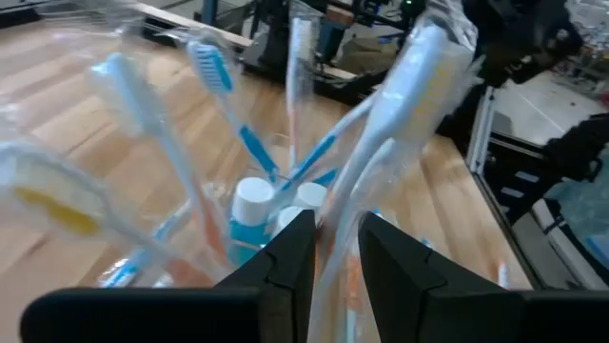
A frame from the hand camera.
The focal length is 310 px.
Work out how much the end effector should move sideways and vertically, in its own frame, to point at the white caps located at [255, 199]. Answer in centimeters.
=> Move 4.1 cm left and 2.2 cm down.
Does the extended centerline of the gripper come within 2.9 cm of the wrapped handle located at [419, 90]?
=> no
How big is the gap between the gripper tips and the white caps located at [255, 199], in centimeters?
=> Looks like 8.5 cm.
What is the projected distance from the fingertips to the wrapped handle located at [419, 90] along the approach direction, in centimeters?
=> Approximately 1.6 cm.
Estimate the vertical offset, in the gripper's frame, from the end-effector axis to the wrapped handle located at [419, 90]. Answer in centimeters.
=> You'd move 4.6 cm up.
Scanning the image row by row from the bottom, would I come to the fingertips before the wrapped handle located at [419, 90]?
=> Yes.
